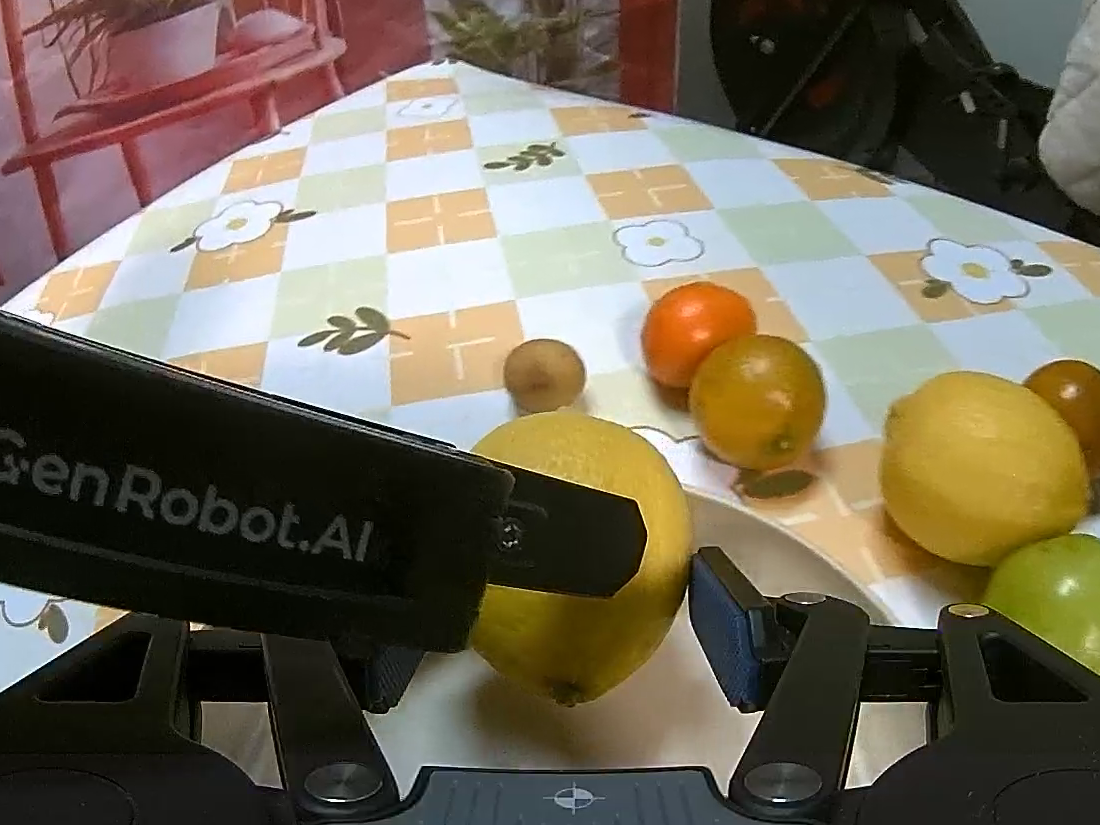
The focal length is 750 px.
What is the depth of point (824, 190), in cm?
38.0
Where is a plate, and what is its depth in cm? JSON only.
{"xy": [457, 716], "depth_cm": 17.9}
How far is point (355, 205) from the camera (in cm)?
39.5
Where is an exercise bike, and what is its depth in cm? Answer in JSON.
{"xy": [846, 48], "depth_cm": 103.8}
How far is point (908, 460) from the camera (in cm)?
19.4
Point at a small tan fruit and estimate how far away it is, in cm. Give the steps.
Position in the image: (546, 373)
Edges: (503, 376), (585, 376)
Apparent size = 585 - 503 = 82 px
Actual size ~ 2.8 cm
Depth = focal length * actual size / apparent size = 750 * 2.8 / 82 = 25.6 cm
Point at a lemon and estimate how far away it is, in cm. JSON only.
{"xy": [985, 473], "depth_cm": 17.8}
